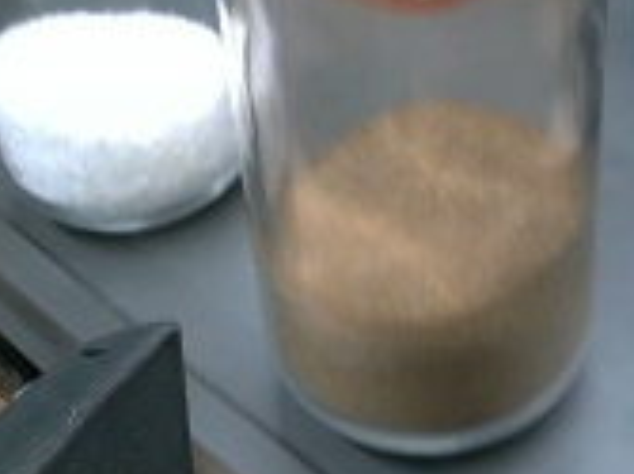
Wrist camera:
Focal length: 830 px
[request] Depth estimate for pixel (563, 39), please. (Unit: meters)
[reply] around 0.111 meters
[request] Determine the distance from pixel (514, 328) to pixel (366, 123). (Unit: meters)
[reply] around 0.044 meters
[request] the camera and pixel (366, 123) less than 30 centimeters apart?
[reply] yes
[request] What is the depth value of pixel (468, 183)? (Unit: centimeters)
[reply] around 11.6 centimeters
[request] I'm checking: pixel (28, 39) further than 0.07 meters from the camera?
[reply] yes
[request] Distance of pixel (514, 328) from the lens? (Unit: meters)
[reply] around 0.131 meters
